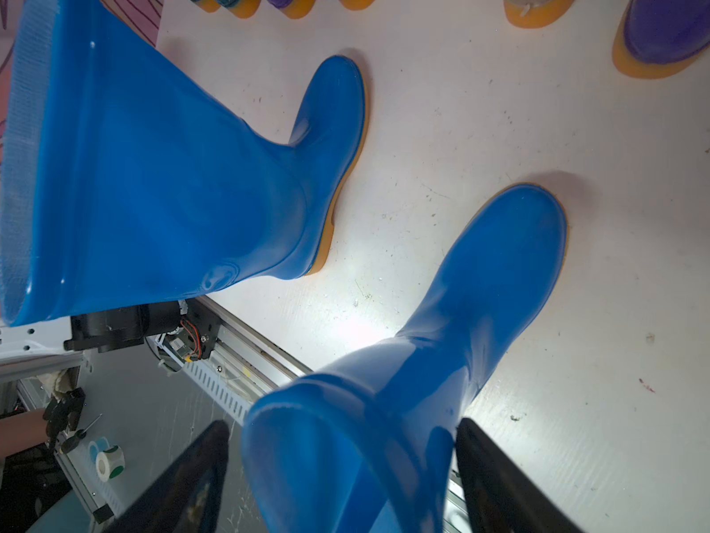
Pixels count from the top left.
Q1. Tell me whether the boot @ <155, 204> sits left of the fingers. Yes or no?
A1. Yes.

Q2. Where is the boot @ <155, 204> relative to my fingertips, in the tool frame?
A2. Left by 116 millimeters, then up by 38 millimeters, then forward by 114 millimeters.

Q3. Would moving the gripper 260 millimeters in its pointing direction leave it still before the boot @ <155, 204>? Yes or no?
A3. No.

